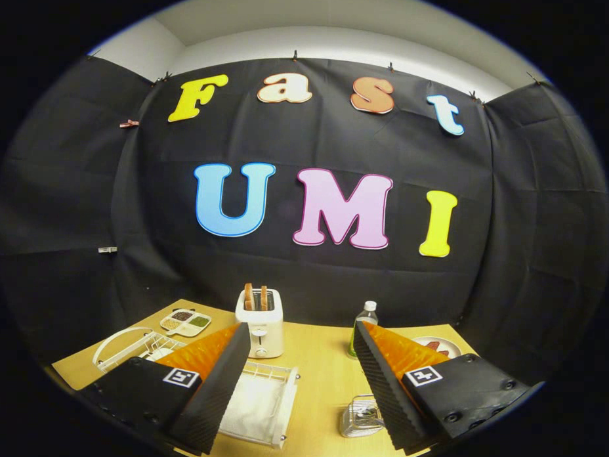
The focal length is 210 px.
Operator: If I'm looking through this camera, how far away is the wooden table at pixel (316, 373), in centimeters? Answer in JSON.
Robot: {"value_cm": 43.4}
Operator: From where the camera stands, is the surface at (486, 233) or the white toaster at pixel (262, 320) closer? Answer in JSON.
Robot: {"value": "white toaster at pixel (262, 320)"}
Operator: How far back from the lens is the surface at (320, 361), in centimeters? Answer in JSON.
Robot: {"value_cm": 48.6}
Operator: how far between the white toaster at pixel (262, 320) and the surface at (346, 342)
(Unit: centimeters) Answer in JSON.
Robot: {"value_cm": 31.7}
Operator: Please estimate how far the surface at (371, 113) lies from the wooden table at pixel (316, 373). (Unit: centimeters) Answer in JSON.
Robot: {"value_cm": 105.3}
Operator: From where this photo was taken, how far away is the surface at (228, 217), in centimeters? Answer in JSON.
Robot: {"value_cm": 74.2}
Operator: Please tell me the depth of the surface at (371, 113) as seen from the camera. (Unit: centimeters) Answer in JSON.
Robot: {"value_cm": 74.4}
